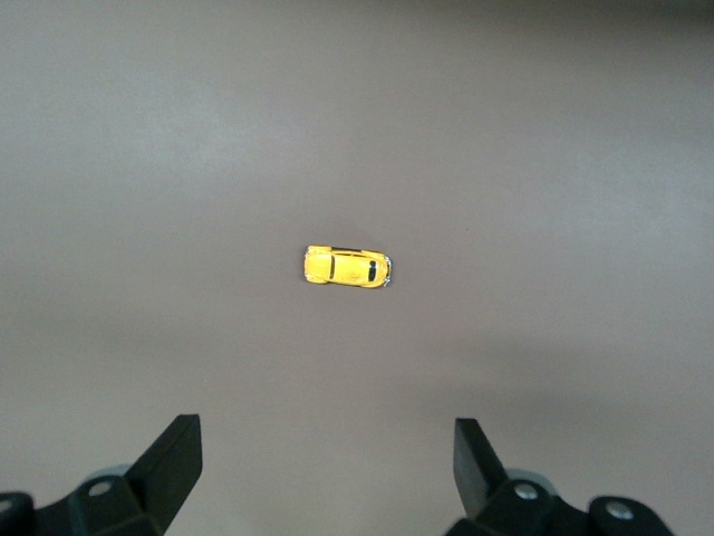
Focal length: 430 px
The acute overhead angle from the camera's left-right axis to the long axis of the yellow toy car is 4 deg.
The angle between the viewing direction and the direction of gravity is 7 deg.
